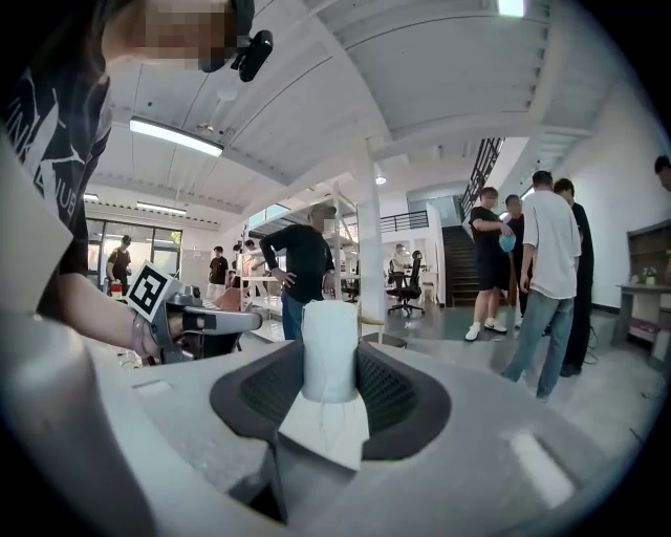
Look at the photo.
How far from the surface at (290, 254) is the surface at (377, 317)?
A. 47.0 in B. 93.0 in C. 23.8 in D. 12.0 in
A

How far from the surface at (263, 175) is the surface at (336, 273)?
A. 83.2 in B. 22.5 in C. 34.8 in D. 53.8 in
A

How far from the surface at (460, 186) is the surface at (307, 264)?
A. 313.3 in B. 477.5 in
A

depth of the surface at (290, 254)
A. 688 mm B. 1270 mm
B

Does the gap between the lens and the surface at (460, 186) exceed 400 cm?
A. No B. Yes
B

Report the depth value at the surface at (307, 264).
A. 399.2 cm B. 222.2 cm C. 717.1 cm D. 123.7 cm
D

